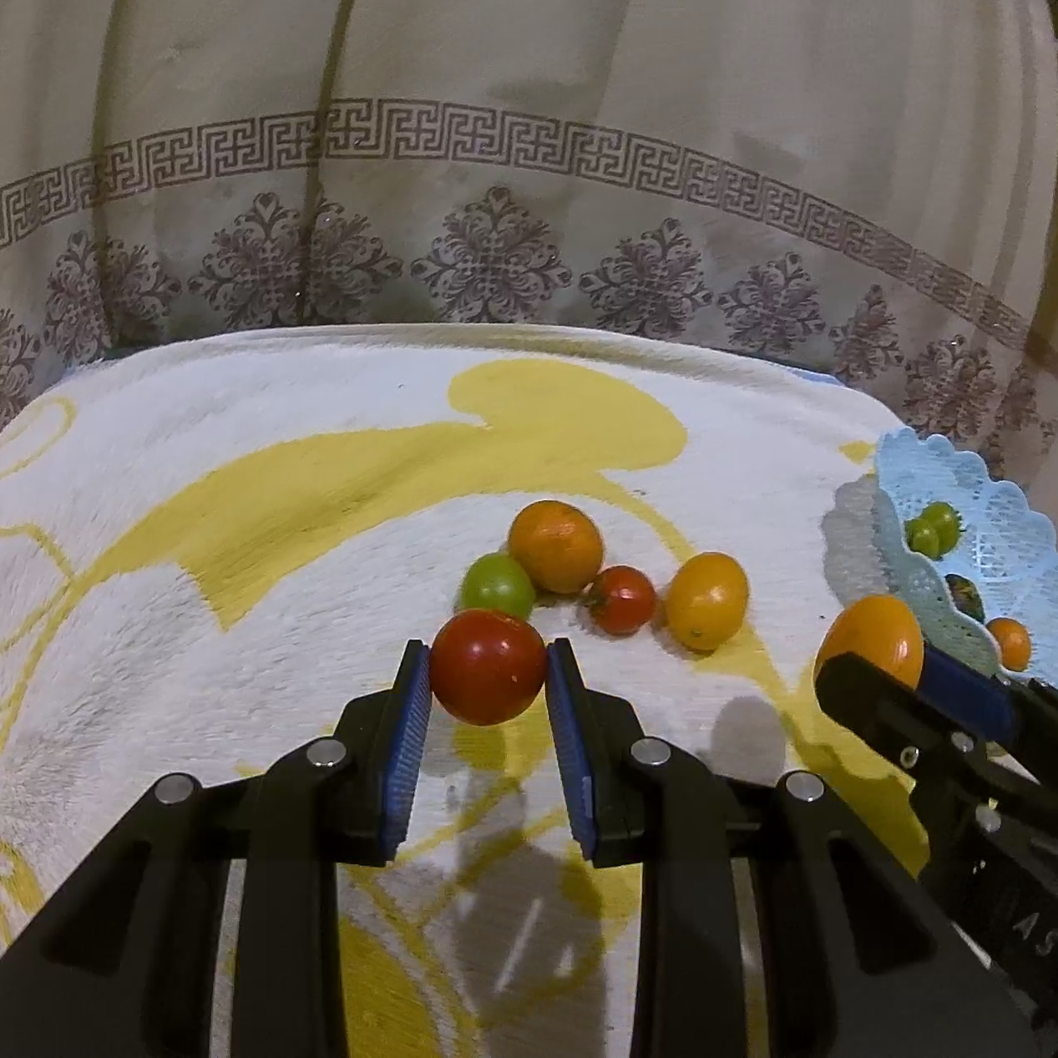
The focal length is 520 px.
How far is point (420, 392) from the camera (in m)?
0.315
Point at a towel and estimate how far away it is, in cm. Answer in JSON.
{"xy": [208, 543], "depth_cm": 19.4}
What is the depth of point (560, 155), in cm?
34.1
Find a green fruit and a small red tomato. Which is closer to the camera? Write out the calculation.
Green fruit: at (495, 580), depth: about 18.5 cm
Small red tomato: at (486, 664), depth: about 11.3 cm
Compare the depths: 11.3 < 18.5
Closer: small red tomato
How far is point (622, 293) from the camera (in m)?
0.432
